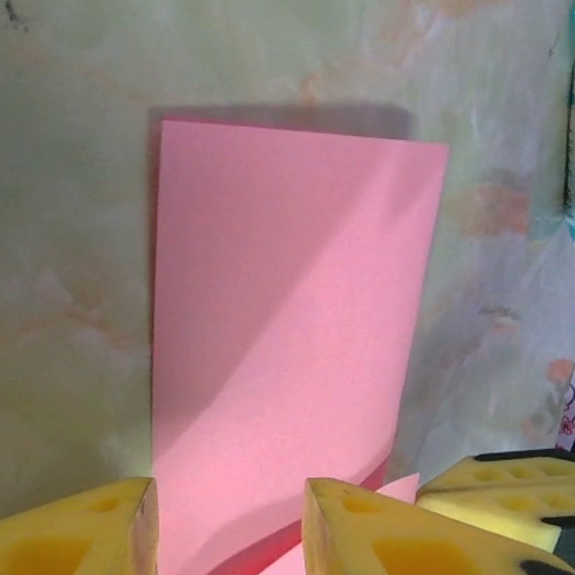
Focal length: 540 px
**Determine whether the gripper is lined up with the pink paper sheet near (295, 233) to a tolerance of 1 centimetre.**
no

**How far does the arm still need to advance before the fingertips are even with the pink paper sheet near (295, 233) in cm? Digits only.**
4.5

